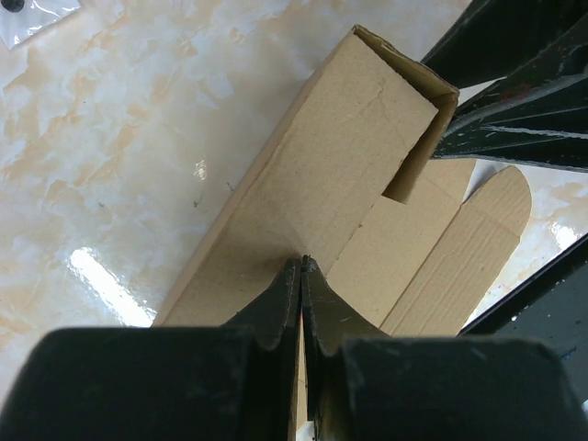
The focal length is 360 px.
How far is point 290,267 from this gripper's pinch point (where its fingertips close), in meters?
0.020

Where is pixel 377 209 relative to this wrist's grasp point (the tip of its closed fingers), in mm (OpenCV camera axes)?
(53, -27, 97)

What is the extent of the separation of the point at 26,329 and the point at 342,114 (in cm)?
22.5

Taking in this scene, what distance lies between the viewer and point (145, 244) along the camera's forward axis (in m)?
0.221

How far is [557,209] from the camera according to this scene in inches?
10.97

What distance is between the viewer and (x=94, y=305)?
0.221 metres

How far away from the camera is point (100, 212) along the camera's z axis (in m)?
0.212

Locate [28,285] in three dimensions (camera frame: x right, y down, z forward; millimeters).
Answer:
(-161, 38, 211)

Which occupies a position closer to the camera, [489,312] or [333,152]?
[333,152]

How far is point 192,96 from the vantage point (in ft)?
0.690

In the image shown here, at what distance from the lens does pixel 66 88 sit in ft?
0.644

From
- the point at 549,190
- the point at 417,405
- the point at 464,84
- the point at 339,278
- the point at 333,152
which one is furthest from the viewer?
the point at 549,190

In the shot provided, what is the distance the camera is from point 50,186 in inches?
8.03

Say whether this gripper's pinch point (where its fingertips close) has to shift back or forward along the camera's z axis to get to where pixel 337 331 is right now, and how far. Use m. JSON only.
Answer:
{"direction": "back", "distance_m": 0.073}

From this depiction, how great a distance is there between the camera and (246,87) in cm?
21.6

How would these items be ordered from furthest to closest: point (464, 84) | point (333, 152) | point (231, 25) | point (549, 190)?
point (549, 190) > point (231, 25) > point (464, 84) > point (333, 152)

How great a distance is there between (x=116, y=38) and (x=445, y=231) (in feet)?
0.796

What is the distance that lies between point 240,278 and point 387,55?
0.106m

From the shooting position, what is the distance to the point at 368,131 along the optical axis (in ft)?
0.471

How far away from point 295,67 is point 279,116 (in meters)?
0.031

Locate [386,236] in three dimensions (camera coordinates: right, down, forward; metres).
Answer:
(0.061, 0.011, 0.251)

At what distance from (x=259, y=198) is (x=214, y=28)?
126 millimetres

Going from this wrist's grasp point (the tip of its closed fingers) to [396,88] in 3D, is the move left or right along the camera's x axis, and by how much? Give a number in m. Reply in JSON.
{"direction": "right", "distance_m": 0.038}

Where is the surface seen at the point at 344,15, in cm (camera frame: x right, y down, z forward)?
(2.8, -12.7, 21.9)

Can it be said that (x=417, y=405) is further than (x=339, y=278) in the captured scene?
No

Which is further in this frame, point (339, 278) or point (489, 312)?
point (489, 312)

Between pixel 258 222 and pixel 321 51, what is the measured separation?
13.4cm
